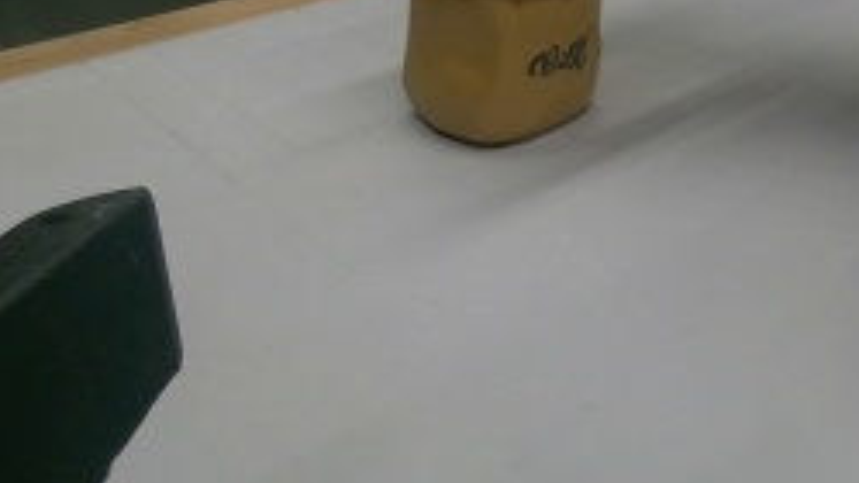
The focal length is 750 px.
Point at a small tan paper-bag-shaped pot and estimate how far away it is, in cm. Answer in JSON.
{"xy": [505, 12], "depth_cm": 26.7}
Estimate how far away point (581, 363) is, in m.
0.20
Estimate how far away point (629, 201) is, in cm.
26.9
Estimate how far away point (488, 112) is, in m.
0.29
